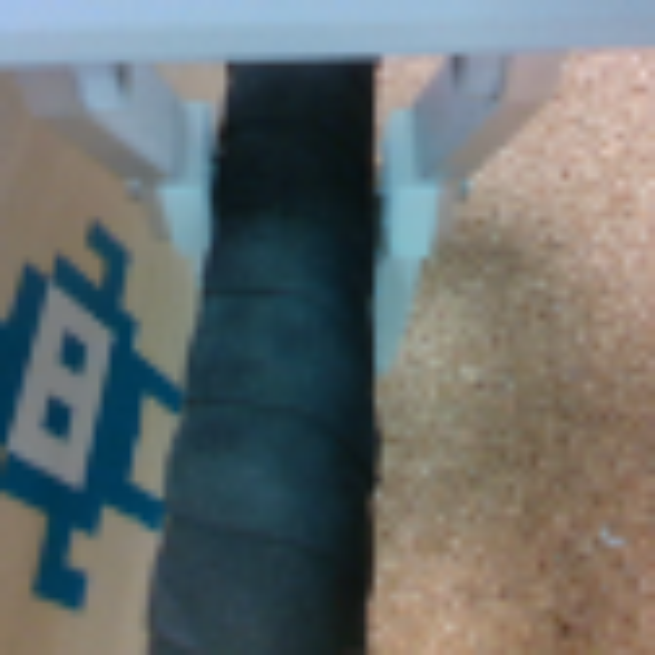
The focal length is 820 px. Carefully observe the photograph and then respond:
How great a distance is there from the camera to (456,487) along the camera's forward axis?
0.845ft

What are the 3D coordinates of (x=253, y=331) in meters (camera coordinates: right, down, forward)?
(-0.013, 0.000, 0.130)

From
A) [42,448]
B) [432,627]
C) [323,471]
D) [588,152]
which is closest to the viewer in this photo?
[323,471]

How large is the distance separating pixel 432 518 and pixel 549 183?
0.425ft

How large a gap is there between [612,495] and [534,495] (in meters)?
0.02

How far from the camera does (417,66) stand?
0.35 meters

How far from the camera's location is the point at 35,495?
7.19 inches

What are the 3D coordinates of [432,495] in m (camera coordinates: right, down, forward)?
(0.031, 0.053, 0.259)

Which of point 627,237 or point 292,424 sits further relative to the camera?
point 627,237

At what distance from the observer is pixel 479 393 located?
27.0 centimetres

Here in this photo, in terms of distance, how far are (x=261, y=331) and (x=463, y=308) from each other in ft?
0.55

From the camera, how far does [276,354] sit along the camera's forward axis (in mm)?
127

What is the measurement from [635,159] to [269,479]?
0.738ft

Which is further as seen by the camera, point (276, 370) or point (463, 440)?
point (463, 440)

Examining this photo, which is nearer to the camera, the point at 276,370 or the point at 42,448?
the point at 276,370

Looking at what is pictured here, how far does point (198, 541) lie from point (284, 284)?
0.04 metres

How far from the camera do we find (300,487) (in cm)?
11.7

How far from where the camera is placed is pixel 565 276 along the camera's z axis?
0.916 feet

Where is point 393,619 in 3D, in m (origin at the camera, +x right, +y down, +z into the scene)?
(0.017, 0.087, 0.245)

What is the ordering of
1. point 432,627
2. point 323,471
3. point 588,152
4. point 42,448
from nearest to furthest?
point 323,471 < point 42,448 < point 432,627 < point 588,152

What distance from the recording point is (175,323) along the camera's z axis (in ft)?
0.78

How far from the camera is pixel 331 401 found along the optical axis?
126mm
